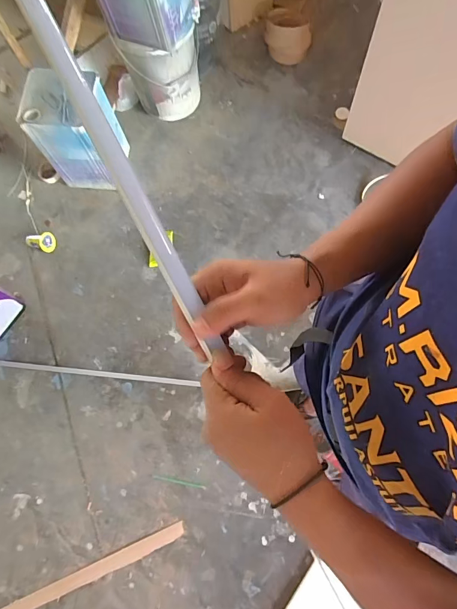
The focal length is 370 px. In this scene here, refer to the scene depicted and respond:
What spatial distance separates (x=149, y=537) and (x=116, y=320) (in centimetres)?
72.5

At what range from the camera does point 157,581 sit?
1.145 m

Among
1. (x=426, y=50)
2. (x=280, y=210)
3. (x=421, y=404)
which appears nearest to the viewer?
(x=421, y=404)

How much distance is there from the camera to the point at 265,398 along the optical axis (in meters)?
0.275

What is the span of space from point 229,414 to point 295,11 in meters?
1.975

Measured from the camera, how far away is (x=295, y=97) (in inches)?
65.26

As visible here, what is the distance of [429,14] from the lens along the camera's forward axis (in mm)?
1047

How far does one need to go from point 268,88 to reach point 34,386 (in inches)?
60.85

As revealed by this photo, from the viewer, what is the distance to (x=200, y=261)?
1.483 m

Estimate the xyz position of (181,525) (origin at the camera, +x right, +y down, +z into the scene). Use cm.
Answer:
(-14.3, 70.6, 118.7)

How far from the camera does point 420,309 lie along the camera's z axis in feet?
0.780

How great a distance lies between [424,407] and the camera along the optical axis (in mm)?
252

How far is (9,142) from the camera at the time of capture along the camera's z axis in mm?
1669

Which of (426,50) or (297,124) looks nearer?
(426,50)

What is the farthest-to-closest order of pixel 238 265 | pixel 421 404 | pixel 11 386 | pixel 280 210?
pixel 280 210
pixel 11 386
pixel 238 265
pixel 421 404

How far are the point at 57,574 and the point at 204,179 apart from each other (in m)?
1.461

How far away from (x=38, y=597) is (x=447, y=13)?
6.824 ft

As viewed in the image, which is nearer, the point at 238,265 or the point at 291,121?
the point at 238,265

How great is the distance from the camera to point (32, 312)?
1435mm

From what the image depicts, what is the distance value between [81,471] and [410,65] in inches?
67.75

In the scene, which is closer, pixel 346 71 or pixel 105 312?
pixel 105 312

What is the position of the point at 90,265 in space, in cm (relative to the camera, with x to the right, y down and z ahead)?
(-51.6, -14.8, 148.1)

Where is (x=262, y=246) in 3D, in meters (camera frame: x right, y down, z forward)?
(0.144, -0.228, 1.481)
